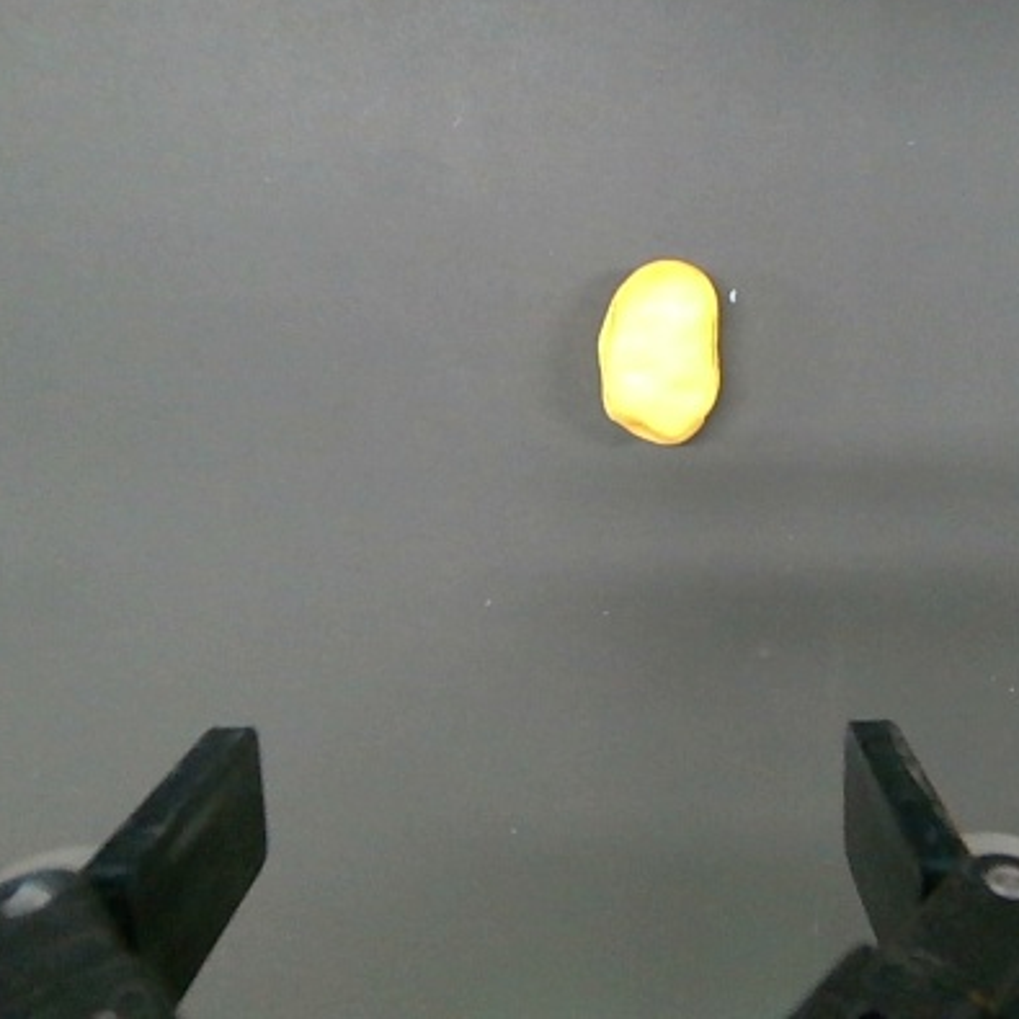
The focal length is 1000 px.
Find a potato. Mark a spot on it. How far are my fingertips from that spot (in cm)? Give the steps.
Where the fingertips would meet: at (556, 788), depth ≈ 16.4 cm
Potato: at (659, 354), depth ≈ 49.5 cm
Ahead = object depth - fingertip depth = 49.5 - 16.4 = 33.1 cm
Right of the fingertips ≈ 3.0 cm
Down from the fingertips ≈ -9.0 cm
Total distance = √(ahead² + right² + down²) = √(33.1² + 3.0² + (-9.0)²) = 34.4 cm
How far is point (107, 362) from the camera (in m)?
0.544
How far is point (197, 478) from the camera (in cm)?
55.7
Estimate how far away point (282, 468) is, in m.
0.557
